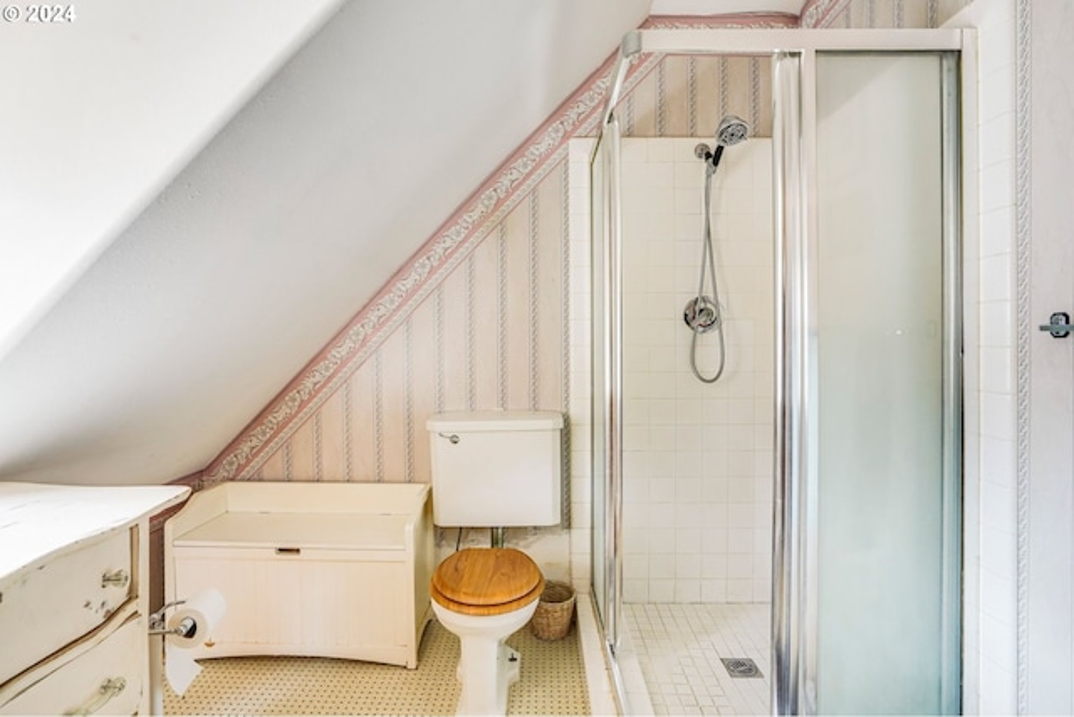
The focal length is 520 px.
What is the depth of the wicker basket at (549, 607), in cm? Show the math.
Endpoints: (566, 582), (543, 640)
Actual size ≈ 24.0 cm
Size in the image = √((566 − 543)² + (640 − 582)²) = 62 px
Distance from the camera = focal length × actual size / size in the image = 520 × 24.0 / 62 = 201.3 cm
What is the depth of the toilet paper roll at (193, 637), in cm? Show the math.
Endpoints: (216, 588), (172, 691)
Actual size ≈ 23.3 cm
Size in the image = √((216 − 172)² + (691 − 588)²) = 112 px
Distance from the camera = focal length × actual size / size in the image = 520 × 23.3 / 112 = 108.2 cm
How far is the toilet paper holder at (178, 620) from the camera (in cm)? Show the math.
Endpoints: (150, 619), (204, 619)
Actual size ≈ 10.6 cm
Size in the image = 204 − 150 = 54 px
Distance from the camera = focal length × actual size / size in the image = 520 × 10.6 / 54 = 102.1 cm
